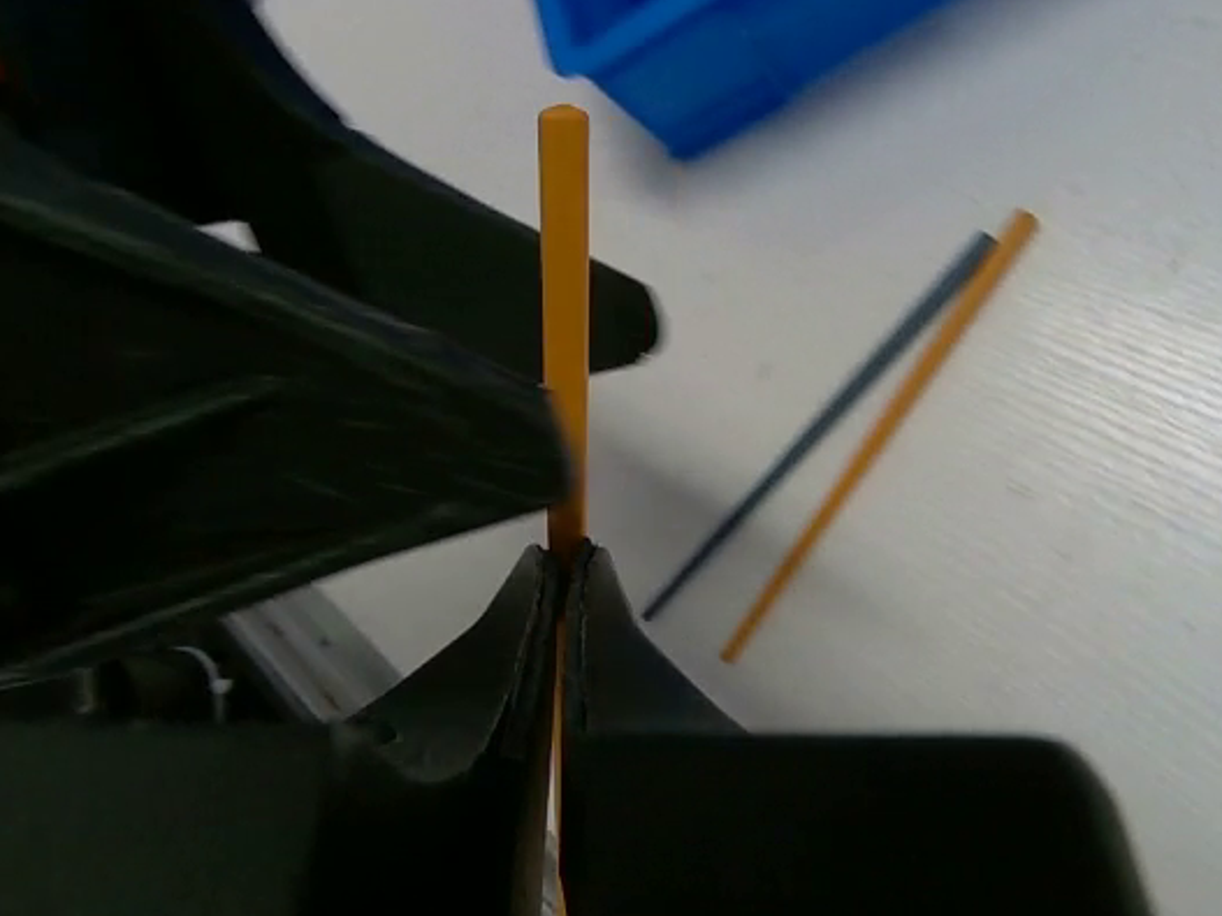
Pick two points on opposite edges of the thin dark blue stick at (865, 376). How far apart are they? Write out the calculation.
Actual size ~ 18.7 cm
Opposite edges: (649, 618), (991, 236)
Apparent size = sqrt((991 - 649)**2 + (618 - 236)**2) = 513 px
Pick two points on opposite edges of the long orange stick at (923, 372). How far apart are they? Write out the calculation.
Actual size ~ 18.8 cm
Opposite edges: (730, 661), (1030, 214)
Apparent size = sqrt((1030 - 730)**2 + (661 - 214)**2) = 538 px
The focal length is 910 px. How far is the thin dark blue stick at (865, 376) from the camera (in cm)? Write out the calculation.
Distance = focal length * actual size / apparent size = 910 * 18.7 / 513 = 33.2 cm
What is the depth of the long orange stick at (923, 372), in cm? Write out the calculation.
Distance = focal length * actual size / apparent size = 910 * 18.8 / 538 = 31.8 cm
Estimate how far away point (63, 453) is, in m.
0.11
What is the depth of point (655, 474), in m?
0.37
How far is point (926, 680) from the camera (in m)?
0.30
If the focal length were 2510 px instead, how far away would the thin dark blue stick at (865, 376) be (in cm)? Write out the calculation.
Distance = focal length * actual size / apparent size = 2510 * 18.7 / 513 = 91.5 cm
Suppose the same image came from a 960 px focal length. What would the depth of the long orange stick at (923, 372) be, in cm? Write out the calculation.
Distance = focal length * actual size / apparent size = 960 * 18.8 / 538 = 33.5 cm
